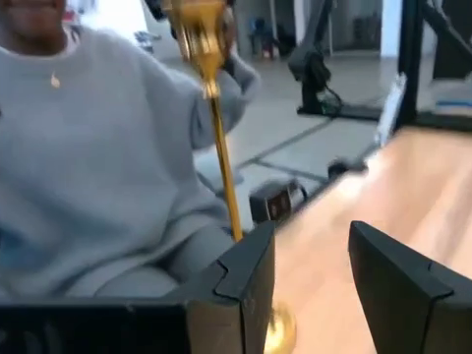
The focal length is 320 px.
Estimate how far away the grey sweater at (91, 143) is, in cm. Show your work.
True span ≈ 43.6 cm
Edge pixels: (88, 29), (96, 288)
Span in pixels = √((96 − 88)² + (288 − 29)²) = 259 px
Distance = focal length × true span ÷ span in pixels = 320 × 43.6 ÷ 259 = 53.9 cm
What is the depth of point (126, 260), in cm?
57.8
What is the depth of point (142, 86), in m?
0.583
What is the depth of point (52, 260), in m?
0.534
